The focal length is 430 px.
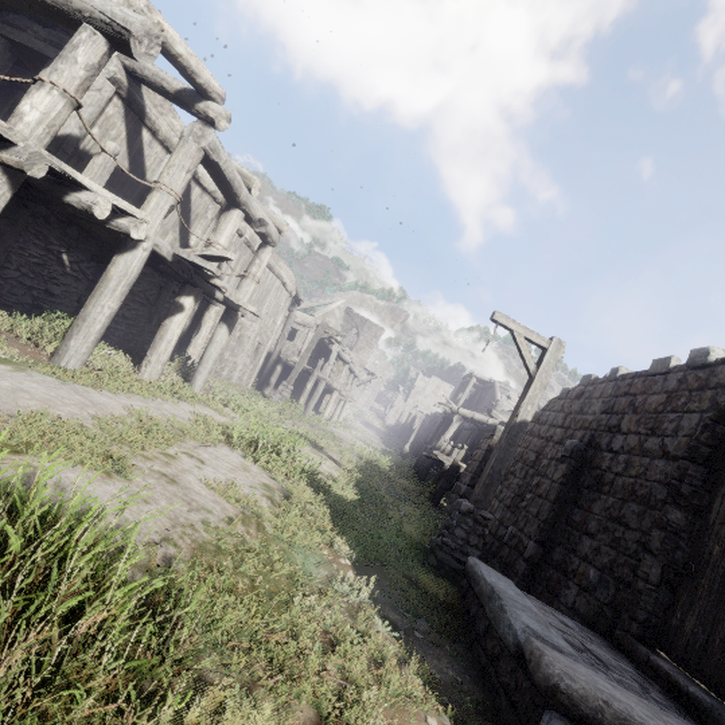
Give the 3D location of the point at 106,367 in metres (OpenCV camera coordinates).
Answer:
(-4.84, 0.08, 8.37)

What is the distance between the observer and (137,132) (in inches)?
359

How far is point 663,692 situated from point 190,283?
1003 centimetres

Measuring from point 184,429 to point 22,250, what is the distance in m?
4.65

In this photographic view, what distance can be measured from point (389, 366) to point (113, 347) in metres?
64.5

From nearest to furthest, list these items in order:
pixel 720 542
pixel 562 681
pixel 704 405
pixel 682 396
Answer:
pixel 562 681 < pixel 720 542 < pixel 704 405 < pixel 682 396

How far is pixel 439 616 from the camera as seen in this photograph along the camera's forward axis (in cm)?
514

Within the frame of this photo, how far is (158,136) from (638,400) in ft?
38.1

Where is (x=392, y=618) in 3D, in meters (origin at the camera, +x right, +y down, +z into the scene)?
(0.33, 2.80, 4.86)

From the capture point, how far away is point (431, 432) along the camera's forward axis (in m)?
51.3

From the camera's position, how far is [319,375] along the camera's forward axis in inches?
1045

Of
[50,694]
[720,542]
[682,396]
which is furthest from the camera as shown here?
[682,396]

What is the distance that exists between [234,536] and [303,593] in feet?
2.73

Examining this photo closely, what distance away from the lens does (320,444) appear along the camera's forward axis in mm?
13645

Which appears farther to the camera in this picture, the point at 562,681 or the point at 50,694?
the point at 562,681

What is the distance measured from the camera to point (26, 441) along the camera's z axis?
150 inches

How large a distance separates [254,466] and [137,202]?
697 cm

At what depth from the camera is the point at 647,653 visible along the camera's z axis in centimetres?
571

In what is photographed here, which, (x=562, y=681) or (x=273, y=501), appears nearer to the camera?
(x=562, y=681)

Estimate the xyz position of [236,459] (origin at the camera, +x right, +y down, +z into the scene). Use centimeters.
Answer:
(-193, 147, 678)

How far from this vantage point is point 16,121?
502cm

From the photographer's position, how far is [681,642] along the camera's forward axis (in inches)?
224

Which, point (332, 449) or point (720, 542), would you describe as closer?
point (720, 542)
